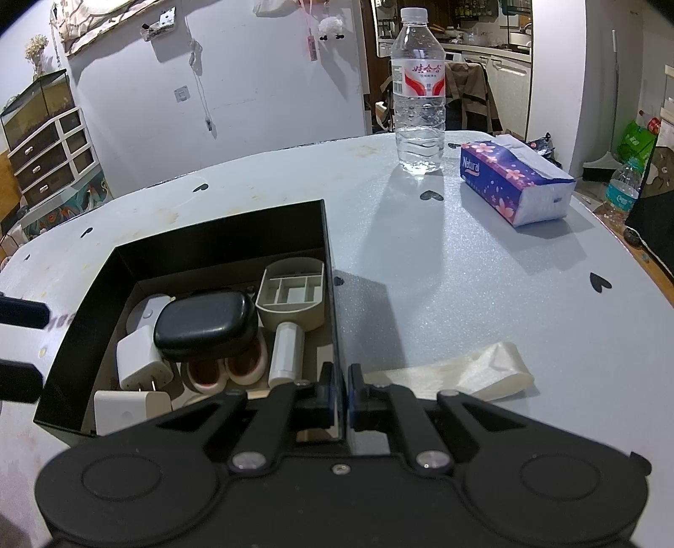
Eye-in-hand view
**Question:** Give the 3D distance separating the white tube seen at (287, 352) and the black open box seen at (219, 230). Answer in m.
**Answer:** They're about 0.12 meters apart.

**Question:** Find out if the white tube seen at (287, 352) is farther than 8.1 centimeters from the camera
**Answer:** Yes.

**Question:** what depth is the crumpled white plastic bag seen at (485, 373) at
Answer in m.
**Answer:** Roughly 0.17 meters from the viewpoint.

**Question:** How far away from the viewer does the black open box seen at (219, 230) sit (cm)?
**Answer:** It's 23 centimeters away.

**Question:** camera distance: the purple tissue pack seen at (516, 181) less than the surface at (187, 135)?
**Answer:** Yes.

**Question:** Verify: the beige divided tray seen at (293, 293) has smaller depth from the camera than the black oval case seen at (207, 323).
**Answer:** No.

